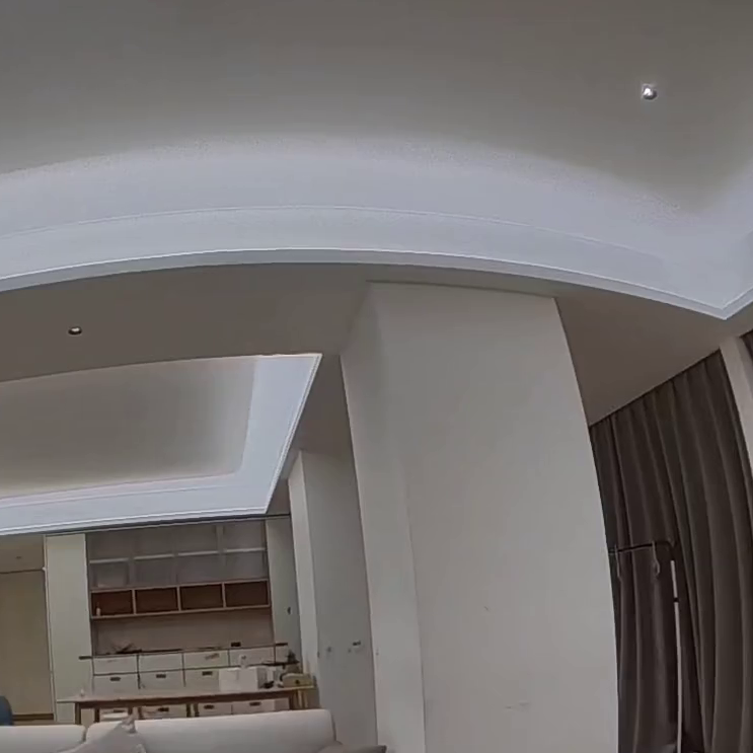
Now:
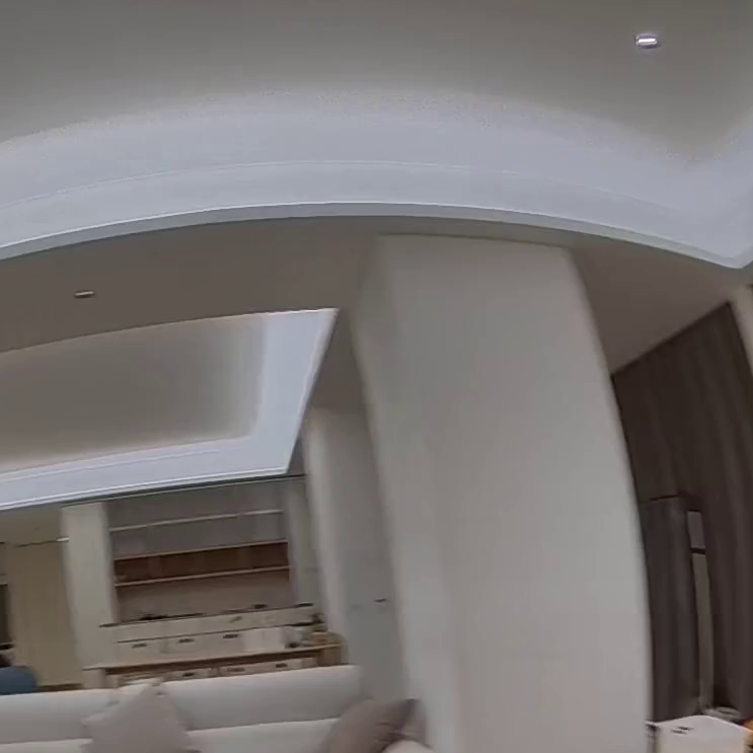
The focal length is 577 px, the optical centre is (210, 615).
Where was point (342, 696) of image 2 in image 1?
[311, 740]
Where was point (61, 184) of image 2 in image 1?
[54, 220]
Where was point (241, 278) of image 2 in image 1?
[228, 321]
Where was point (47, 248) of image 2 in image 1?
[37, 284]
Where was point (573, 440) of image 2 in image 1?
[550, 493]
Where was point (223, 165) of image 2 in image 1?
[215, 208]
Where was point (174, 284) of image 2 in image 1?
[162, 324]
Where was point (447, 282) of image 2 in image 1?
[431, 332]
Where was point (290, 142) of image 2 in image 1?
[282, 187]
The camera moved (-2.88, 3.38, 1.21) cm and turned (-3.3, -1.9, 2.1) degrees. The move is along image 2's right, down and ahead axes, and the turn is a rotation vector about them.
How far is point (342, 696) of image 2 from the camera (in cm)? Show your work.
In image 1: (311, 740)
Lens distortion: small
Corrected for the turn = (311, 740) rotated by (3.3, 1.9, -2.1) degrees = (334, 702)
Disparity in x = 334 - 342 = -8 px, too small to triangulate
Depth ≈ 248.4 cm
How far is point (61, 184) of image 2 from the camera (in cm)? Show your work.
In image 1: (54, 220)
Lens distortion: too large to triangulate
Depth ≈ 160.5 cm
